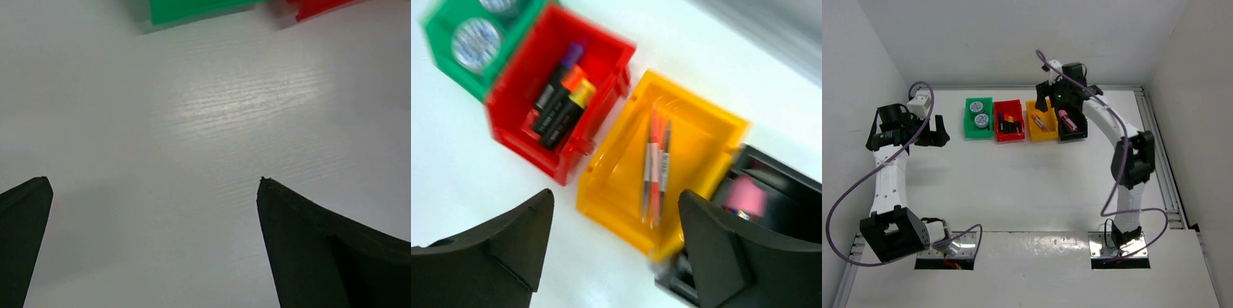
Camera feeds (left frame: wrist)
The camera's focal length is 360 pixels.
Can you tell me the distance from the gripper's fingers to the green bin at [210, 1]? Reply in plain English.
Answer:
Estimated at 237 millimetres.
